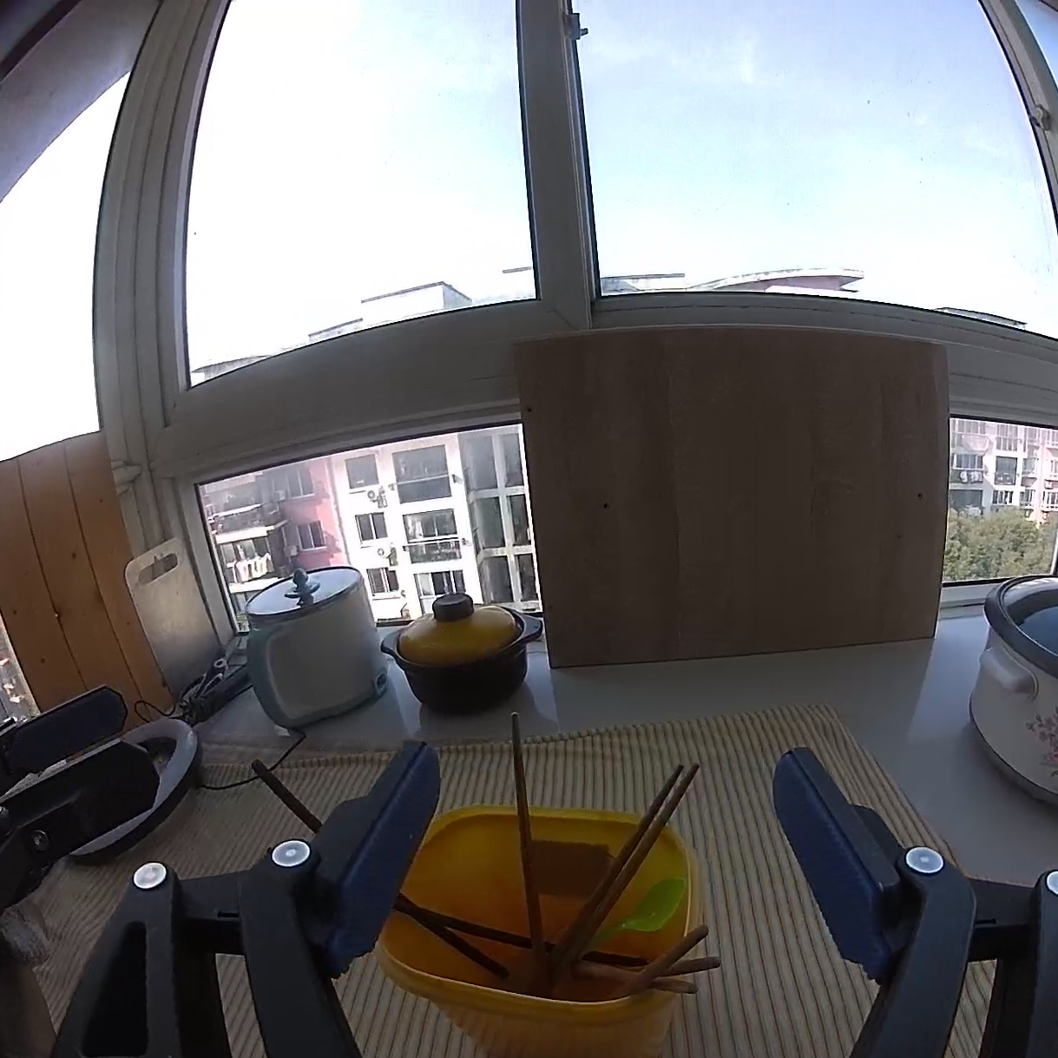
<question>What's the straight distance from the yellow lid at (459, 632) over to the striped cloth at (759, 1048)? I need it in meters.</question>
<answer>0.505 m.</answer>
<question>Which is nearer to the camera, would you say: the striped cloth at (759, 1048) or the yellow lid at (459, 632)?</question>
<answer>The striped cloth.</answer>
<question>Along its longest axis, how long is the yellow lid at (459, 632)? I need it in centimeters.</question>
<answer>14.2 cm.</answer>
